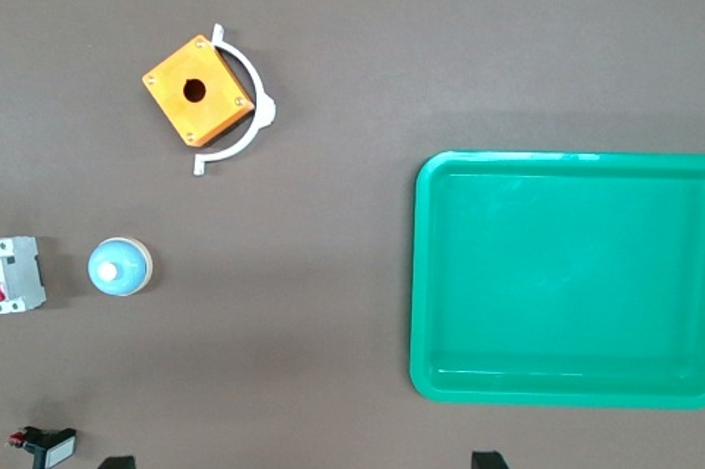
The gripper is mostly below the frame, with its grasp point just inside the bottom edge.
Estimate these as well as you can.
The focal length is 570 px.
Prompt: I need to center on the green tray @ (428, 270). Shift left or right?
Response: right

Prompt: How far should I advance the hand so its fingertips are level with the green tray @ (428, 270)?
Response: 41.9 cm

